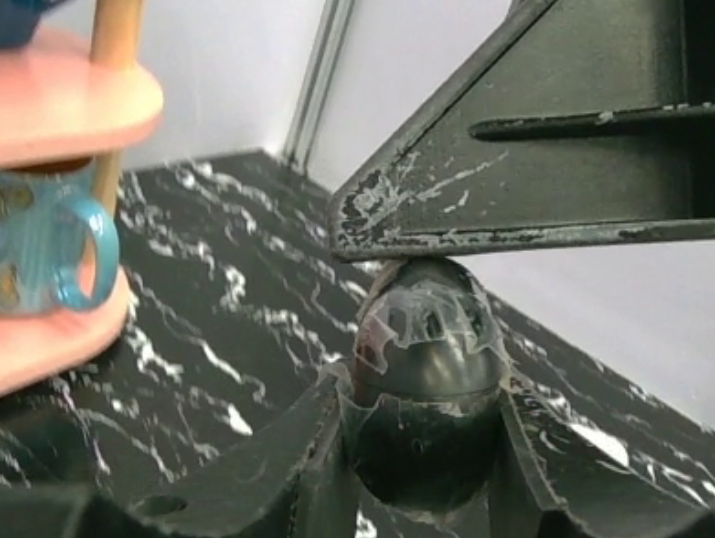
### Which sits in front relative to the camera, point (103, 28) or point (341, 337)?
point (103, 28)

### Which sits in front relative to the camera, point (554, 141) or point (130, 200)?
point (554, 141)

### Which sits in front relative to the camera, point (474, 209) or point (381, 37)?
point (474, 209)

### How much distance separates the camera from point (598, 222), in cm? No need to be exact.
14 cm

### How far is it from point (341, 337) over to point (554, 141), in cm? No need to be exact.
54 cm

